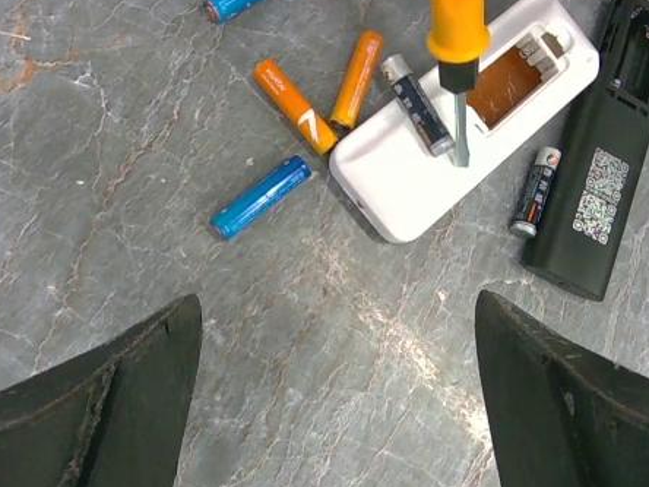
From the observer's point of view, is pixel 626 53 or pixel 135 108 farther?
pixel 626 53

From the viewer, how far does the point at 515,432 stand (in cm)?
11.4

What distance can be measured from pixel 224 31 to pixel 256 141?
0.05m

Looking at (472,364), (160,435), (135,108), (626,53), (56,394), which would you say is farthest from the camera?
(626,53)

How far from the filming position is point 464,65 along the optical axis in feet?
0.57

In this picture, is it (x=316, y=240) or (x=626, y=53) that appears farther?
(x=626, y=53)

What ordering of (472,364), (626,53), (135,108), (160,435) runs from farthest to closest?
(626,53) > (472,364) > (135,108) > (160,435)

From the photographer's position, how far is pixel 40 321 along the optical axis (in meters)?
0.20

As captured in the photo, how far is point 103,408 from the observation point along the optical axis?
9.1 cm

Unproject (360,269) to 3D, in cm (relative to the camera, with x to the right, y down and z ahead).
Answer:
(1.5, 1.1, 23.4)

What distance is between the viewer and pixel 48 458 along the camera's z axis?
7.4 cm

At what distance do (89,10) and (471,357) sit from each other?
20.6 cm

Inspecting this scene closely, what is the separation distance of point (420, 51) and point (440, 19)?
0.09 m

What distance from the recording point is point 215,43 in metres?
0.23

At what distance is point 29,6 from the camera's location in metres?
0.22

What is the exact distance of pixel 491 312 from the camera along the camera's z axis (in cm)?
13.2

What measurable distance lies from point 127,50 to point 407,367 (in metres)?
0.17

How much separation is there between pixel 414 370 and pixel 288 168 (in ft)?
0.32

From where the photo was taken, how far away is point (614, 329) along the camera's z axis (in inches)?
10.19

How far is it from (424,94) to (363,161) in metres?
0.04

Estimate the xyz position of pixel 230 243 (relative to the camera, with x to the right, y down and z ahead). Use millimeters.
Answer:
(-36, 0, 223)

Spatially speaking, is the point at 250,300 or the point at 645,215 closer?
the point at 250,300

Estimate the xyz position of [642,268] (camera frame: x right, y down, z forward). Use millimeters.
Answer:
(152, 12, 266)
